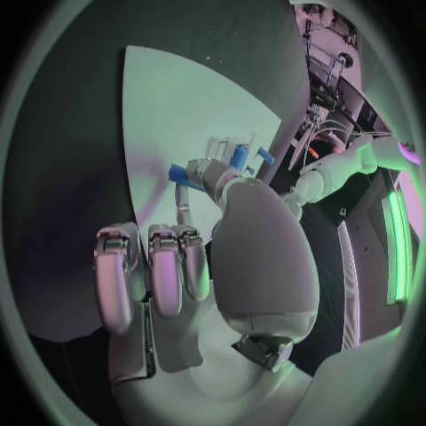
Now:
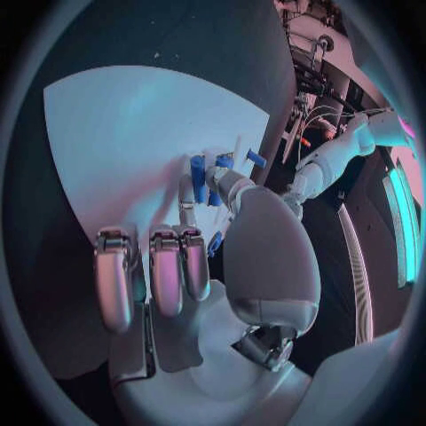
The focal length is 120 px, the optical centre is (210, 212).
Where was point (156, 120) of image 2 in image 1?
[199, 105]
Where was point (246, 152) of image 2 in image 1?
[258, 148]
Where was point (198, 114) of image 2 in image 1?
[227, 109]
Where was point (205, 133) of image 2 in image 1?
[229, 124]
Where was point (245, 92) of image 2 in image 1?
[263, 97]
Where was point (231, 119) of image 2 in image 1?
[249, 117]
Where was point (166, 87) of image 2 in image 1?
[210, 83]
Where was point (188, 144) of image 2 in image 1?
[216, 129]
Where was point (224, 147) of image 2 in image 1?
[241, 140]
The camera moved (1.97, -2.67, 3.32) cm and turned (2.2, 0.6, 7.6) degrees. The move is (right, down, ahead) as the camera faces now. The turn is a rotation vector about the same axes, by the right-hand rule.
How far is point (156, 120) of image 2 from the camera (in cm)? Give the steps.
Same point in image 1: (199, 105)
Lens distortion: too large to triangulate
Depth ≈ 8.3 cm
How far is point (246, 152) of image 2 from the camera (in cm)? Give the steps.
Same point in image 1: (258, 148)
Lens distortion: too large to triangulate
Depth ≈ 25.1 cm
